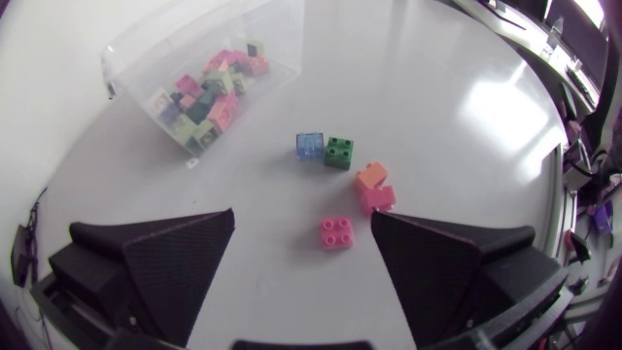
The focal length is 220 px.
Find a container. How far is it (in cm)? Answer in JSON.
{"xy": [208, 53], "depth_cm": 19.7}
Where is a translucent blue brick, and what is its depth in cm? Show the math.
Location: (309, 141)
Opposite edges: (296, 146), (323, 146)
Apparent size = 323 − 296 = 27 px
Actual size ≈ 3.1 cm
Depth = focal length × actual size ÷ apparent size = 220 × 3.1 ÷ 27 = 25.3 cm
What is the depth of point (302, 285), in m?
0.20
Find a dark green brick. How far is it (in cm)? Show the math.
Location: (337, 154)
Opposite edges: (335, 166), (341, 139)
Apparent size = √((341 − 335)² + (166 − 139)²) = 28 px
Actual size ≈ 3.5 cm
Depth = focal length × actual size ÷ apparent size = 220 × 3.5 ÷ 28 = 27.5 cm
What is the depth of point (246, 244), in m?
0.23
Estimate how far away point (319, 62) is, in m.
0.38
